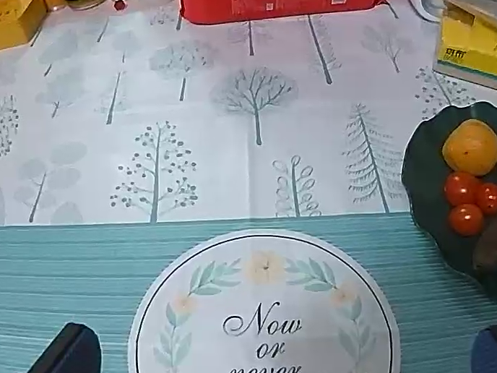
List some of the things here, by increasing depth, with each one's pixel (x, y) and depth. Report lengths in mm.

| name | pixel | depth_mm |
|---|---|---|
| red tomato | [467, 220] | 351 |
| red tomato | [460, 188] | 367 |

